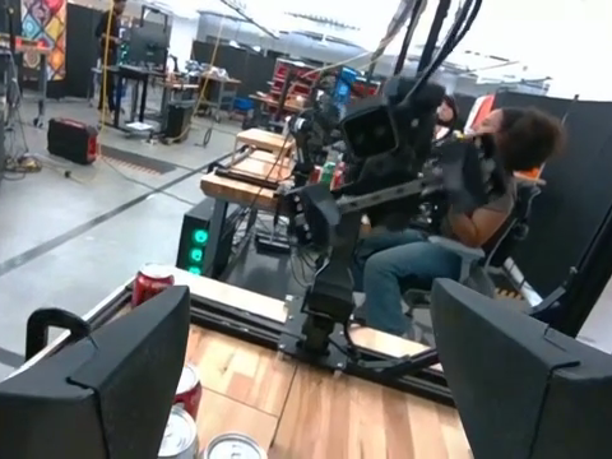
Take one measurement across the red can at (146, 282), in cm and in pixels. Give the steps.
Real size ~ 7.1 cm
Opposite edges: (133, 290), (170, 268)
Size in pixels = sqrt((170 - 133)**2 + (290 - 268)**2) = 43 px
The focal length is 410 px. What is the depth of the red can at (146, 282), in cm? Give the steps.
Depth = focal length * real size / size in pixels = 410 * 7.1 / 43 = 67.7 cm
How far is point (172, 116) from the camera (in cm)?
558.2
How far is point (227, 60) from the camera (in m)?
5.471
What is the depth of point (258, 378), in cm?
68.7
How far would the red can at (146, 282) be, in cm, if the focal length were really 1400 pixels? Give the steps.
Depth = focal length * real size / size in pixels = 1400 * 7.1 / 43 = 231.2 cm
